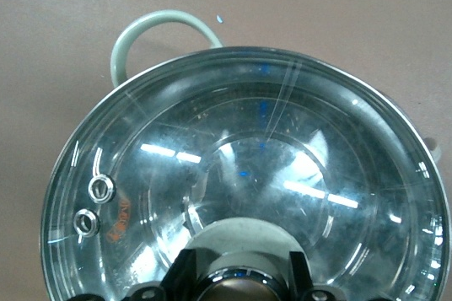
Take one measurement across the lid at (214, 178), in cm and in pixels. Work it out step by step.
Physical size ~ 21.2 cm
Edges: (53, 171), (442, 190)
Size in the image = sqrt((442 - 53)**2 + (190 - 171)**2) = 389 px
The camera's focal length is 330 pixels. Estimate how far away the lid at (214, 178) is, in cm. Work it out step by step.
Distance = focal length * physical size / size in the image = 330 * 21.2 / 389 = 18.0 cm
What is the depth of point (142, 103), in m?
0.182
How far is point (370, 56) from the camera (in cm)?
30.6
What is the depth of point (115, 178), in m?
0.190
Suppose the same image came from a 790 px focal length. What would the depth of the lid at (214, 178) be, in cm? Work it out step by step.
Distance = focal length * physical size / size in the image = 790 * 21.2 / 389 = 43.1 cm
